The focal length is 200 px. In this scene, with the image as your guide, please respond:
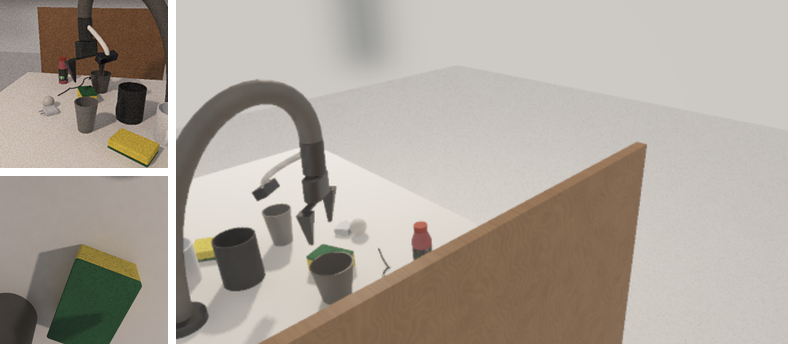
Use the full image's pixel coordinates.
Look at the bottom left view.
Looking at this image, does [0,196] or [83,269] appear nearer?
[83,269]

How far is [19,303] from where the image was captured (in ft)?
0.70

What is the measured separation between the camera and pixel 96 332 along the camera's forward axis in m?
0.18

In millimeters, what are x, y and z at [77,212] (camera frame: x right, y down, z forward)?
(-6, -43, 180)

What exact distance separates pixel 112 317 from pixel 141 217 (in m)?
0.09

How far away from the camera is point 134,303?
21.2 cm

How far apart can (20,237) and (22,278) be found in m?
0.05

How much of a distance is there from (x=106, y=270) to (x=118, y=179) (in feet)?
0.25

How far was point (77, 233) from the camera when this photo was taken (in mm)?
188

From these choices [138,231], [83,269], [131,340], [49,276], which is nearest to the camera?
[83,269]

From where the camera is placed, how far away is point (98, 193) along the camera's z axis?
0.17 m

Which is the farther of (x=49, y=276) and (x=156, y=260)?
(x=49, y=276)

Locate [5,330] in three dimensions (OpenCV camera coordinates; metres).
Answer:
(-0.067, 0.059, 0.172)

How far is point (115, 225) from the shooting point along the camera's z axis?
0.18 metres

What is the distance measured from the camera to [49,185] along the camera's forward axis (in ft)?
0.57

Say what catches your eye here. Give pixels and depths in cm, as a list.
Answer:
- sponge (94,298): 16.7 cm
- cup (6,320): 18.1 cm

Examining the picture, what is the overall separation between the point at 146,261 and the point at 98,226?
2.23 inches

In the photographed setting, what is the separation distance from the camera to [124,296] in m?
0.16
